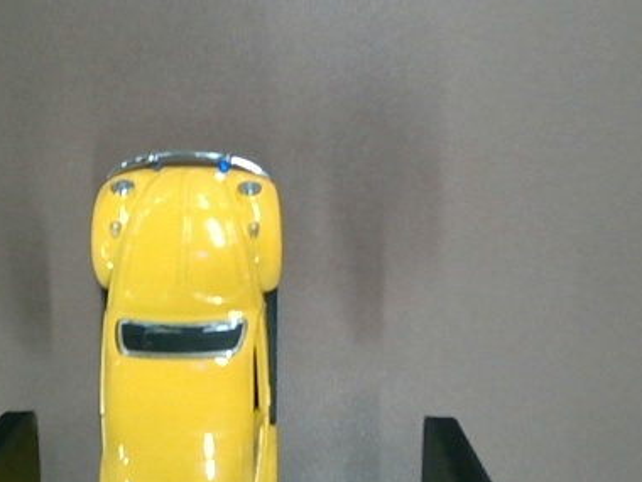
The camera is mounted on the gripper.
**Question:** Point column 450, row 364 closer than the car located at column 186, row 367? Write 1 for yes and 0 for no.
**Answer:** 0

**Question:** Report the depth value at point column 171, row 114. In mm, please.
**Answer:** Somewhere near 170 mm.

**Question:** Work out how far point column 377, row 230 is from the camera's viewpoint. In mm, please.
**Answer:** Roughly 182 mm from the viewpoint.

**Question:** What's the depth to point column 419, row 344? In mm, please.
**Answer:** I'd say 190 mm.

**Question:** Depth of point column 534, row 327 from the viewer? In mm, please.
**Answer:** Depth: 193 mm.

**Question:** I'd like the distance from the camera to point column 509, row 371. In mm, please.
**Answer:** Looks like 194 mm.

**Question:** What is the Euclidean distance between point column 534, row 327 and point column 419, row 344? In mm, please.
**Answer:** ~34 mm

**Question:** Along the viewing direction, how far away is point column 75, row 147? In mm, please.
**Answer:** 169 mm from the camera.

